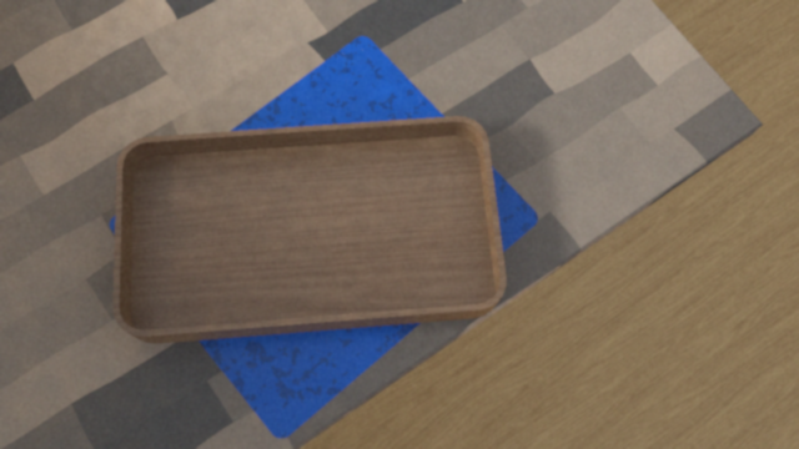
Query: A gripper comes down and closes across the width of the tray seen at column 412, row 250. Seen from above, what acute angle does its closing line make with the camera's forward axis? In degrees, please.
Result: 5
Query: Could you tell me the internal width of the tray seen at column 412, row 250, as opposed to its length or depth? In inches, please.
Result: 6.6
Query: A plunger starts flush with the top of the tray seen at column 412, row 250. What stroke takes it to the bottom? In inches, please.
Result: 1.3
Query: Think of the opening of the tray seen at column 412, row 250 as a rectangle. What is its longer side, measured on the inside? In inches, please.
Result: 12.5
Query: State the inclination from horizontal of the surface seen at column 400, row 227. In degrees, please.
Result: 0
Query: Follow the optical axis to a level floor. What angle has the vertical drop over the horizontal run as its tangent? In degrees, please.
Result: 72
